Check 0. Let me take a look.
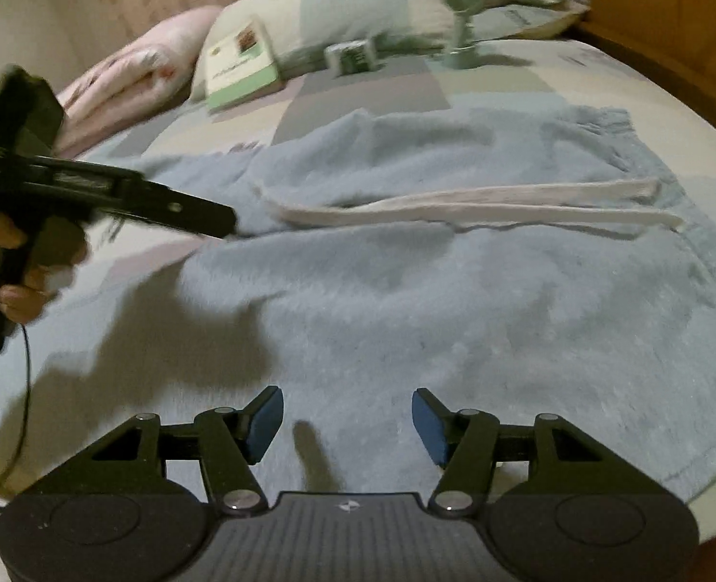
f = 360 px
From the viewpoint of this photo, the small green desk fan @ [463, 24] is forty-eight centimetres away.
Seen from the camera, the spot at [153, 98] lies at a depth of eighty-two centimetres.
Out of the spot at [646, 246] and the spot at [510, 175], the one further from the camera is the spot at [510, 175].
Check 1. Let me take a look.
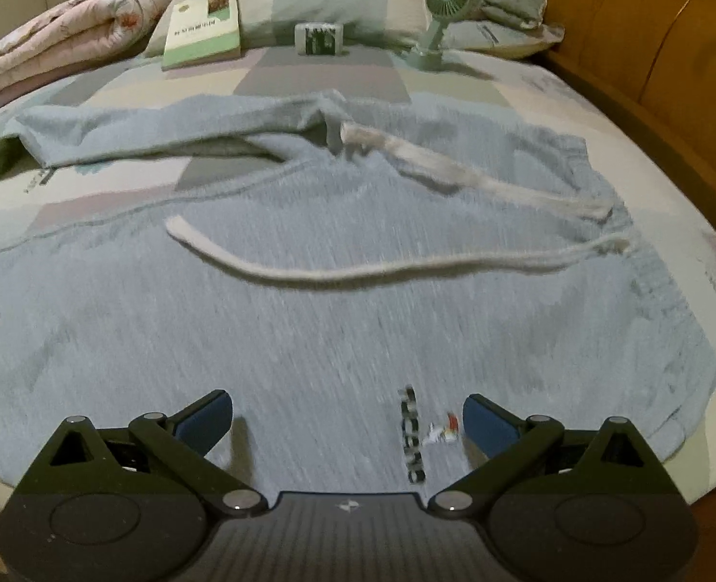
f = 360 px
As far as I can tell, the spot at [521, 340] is nineteen centimetres from the camera.
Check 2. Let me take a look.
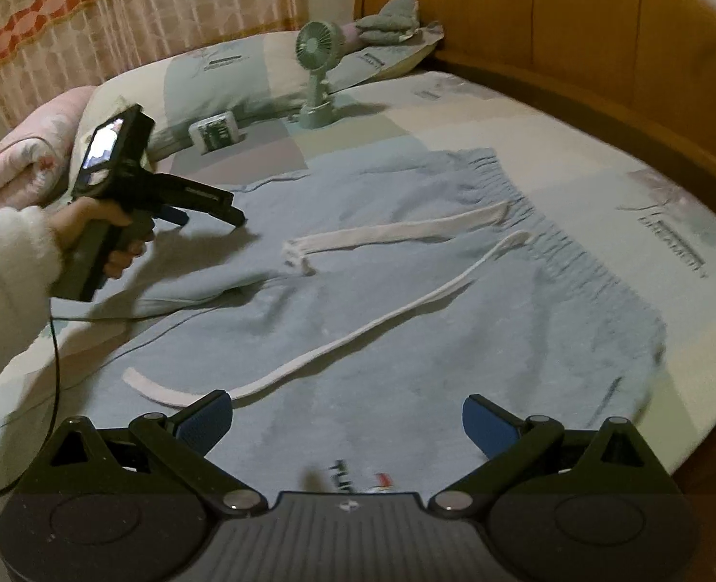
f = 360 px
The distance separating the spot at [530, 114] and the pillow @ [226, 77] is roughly sixty-three centimetres.
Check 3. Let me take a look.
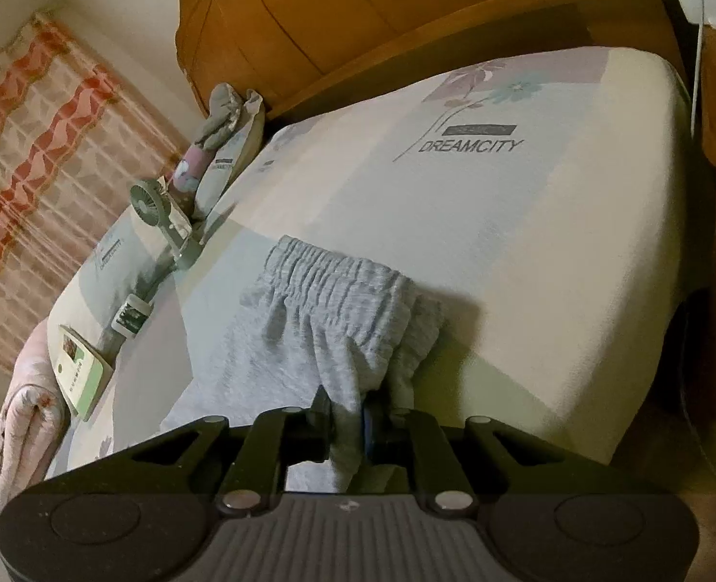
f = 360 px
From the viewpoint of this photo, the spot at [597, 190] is sixteen centimetres away.
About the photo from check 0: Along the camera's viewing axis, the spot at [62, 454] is nineteen centimetres out.
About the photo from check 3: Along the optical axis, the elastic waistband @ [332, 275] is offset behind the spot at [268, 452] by ten centimetres.
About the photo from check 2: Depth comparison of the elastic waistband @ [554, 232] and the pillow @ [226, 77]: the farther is the pillow.
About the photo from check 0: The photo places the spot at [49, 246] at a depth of sixteen centimetres.
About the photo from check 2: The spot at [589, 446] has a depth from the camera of six centimetres.
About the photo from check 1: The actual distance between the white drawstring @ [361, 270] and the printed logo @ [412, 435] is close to ten centimetres.
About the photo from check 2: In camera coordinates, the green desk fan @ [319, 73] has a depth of fifty-six centimetres.
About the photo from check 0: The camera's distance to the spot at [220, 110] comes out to sixty-five centimetres.
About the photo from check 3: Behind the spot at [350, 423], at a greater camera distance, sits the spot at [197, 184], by eighty-seven centimetres.
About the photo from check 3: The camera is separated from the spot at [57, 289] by one hundred eighty-seven centimetres.
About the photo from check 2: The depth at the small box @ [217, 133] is sixty centimetres.
